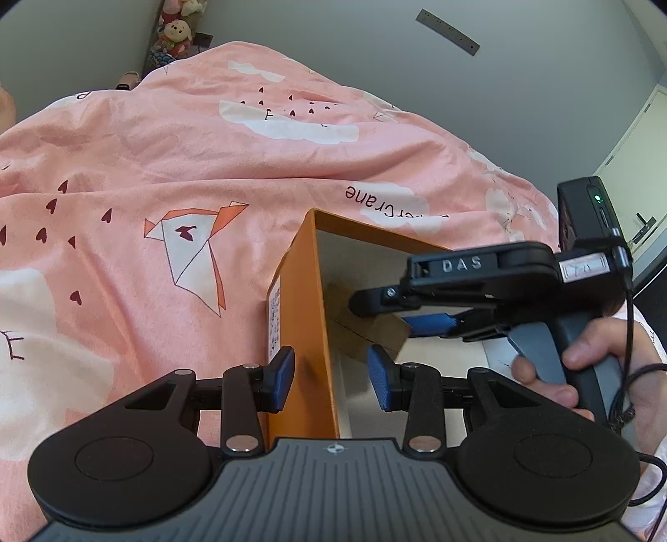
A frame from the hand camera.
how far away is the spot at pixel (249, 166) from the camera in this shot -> 32.2 cm
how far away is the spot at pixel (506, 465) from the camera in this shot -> 4.8 cm
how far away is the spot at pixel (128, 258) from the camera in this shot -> 21.6 cm
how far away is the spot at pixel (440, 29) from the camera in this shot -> 134.3 cm
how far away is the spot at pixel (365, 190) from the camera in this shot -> 41.6 cm
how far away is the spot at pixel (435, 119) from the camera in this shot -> 178.8 cm
